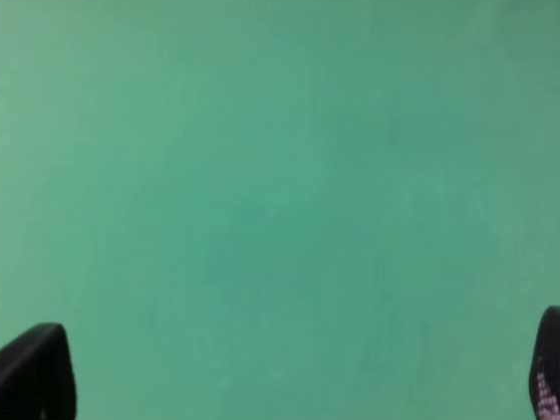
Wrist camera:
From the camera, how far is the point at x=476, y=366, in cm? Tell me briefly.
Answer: The point at x=476, y=366 sits about 36.0 centimetres away.
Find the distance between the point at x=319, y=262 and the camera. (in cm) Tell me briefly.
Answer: Around 38.6 centimetres.
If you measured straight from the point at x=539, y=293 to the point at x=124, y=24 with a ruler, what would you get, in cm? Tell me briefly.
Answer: That's roughly 35.7 centimetres.
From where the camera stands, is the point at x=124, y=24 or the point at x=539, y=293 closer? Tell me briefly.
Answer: It looks like the point at x=539, y=293 is nearer.
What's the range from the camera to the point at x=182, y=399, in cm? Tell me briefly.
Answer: Roughly 33.7 centimetres from the viewpoint.
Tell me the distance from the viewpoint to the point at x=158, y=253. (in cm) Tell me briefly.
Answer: About 37.9 centimetres.
